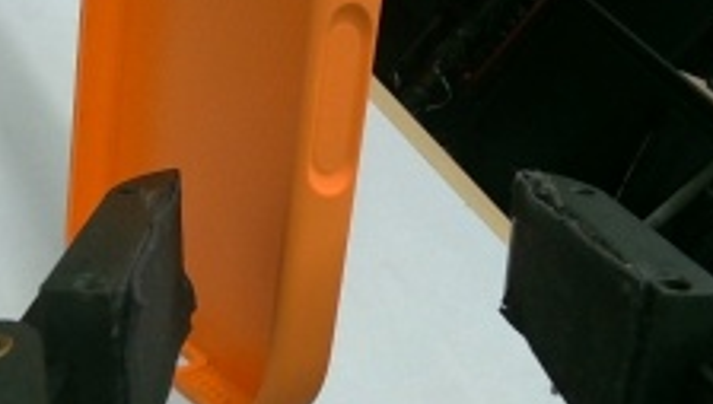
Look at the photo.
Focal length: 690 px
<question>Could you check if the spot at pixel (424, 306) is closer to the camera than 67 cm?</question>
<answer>yep</answer>
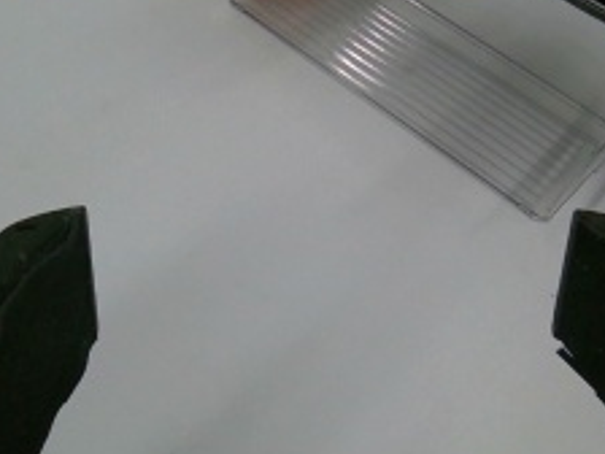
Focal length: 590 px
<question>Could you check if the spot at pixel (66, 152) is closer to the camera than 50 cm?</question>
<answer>yep</answer>
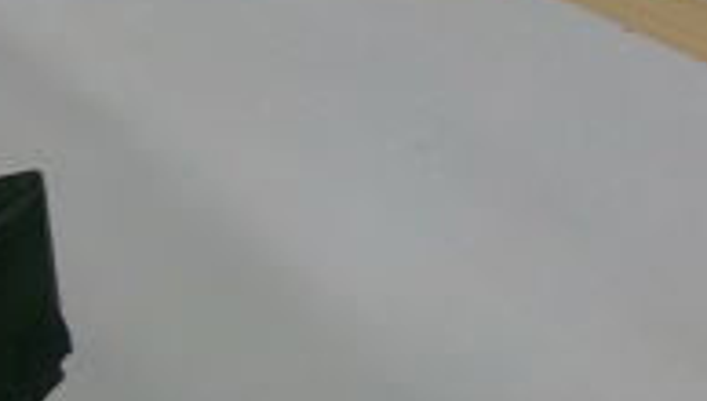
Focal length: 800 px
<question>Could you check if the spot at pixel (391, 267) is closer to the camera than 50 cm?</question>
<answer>yep</answer>
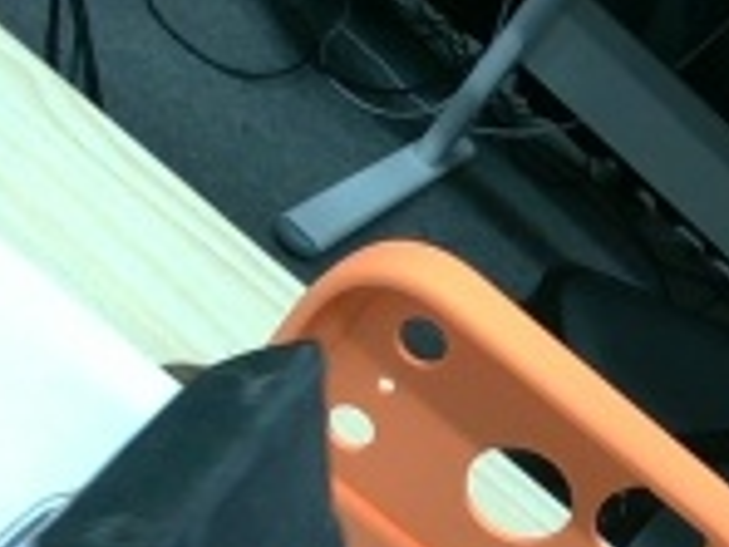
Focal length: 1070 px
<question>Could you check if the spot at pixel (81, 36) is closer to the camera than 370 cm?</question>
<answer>yep</answer>
